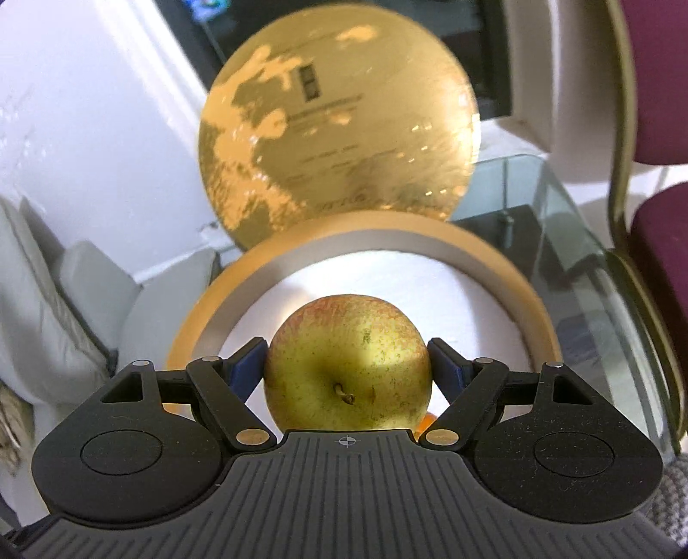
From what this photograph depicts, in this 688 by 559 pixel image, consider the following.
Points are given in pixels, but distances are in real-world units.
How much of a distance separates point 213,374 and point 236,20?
0.487 meters

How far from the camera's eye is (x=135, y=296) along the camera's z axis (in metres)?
0.561

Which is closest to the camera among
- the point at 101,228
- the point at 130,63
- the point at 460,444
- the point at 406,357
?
the point at 460,444

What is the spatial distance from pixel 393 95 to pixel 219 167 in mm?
246

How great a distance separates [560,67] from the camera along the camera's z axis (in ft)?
0.917

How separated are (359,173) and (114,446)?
0.361 m

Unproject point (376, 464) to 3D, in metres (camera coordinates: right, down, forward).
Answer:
(0.005, 0.034, 0.050)

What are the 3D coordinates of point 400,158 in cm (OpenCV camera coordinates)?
(5.8, -13.6, 35.0)

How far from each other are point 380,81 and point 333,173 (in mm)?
127

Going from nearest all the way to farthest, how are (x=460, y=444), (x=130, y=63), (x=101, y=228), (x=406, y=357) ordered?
(x=460, y=444) < (x=406, y=357) < (x=130, y=63) < (x=101, y=228)

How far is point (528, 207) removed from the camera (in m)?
0.400

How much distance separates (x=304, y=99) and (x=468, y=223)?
0.274m

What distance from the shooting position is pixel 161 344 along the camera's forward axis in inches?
16.06

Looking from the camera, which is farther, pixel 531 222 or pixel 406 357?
pixel 531 222

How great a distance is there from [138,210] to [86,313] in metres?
0.269

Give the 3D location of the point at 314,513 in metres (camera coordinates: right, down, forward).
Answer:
(-0.006, 0.036, 0.039)

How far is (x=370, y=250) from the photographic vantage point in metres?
0.362

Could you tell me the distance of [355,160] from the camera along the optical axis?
362 millimetres

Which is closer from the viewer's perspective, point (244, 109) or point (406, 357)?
point (406, 357)

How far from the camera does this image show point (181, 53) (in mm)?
345

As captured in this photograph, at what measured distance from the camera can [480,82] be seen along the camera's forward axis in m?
0.422

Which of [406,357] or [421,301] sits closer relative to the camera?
[406,357]

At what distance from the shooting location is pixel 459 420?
6.3cm
